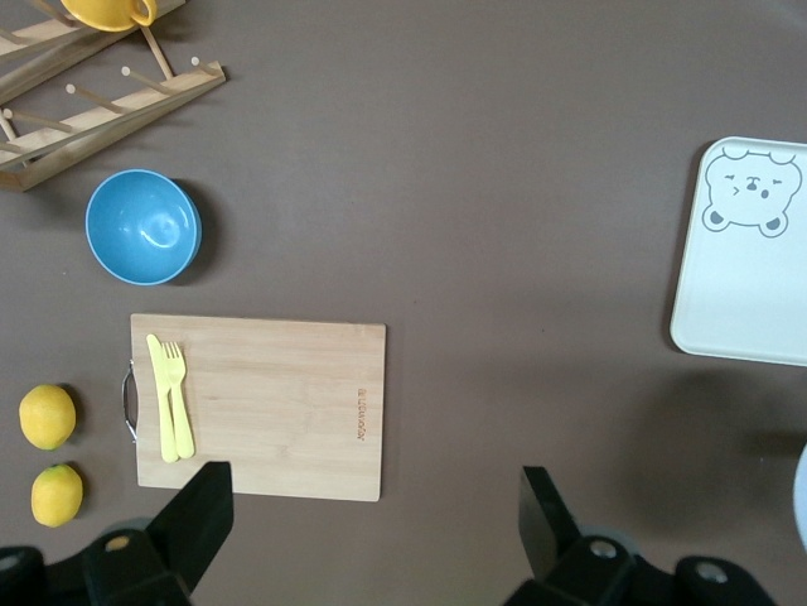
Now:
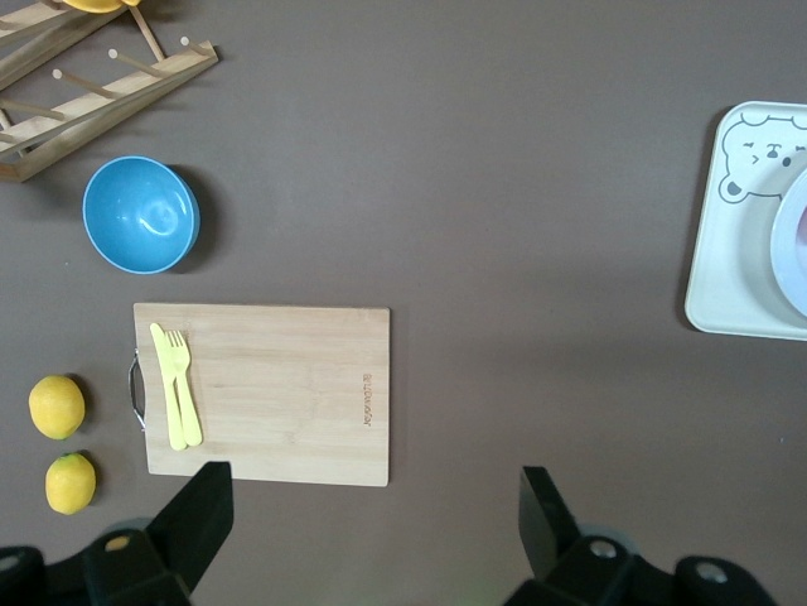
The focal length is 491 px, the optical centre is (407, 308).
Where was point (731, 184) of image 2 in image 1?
[714, 214]
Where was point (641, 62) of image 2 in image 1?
[630, 96]
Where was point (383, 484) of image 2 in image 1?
[375, 499]
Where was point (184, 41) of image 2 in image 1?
[195, 60]
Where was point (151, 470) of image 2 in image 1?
[141, 482]
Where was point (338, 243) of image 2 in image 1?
[337, 259]
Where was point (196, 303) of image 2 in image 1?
[193, 315]
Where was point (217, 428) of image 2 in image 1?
[210, 441]
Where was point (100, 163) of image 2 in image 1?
[104, 175]
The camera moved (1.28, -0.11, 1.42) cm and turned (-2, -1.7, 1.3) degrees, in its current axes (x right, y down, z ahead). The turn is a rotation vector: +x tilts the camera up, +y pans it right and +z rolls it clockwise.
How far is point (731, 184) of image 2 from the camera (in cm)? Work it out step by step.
Same point in image 1: (714, 214)
Lens distortion: small
Corrected for the turn = (714, 214) rotated by (2, 1.7, -1.3) degrees = (735, 187)
Disparity in x = 735 − 731 = 4 px, too small to triangulate
Depth by eye ≈ 56.6 cm
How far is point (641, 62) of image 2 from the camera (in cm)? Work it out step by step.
Same point in image 1: (630, 96)
Lens distortion: small
Corrected for the turn = (630, 96) rotated by (2, 1.7, -1.3) degrees = (646, 67)
Disparity in x = 646 − 641 = 5 px, too small to triangulate
Depth by eye ≈ 55.1 cm
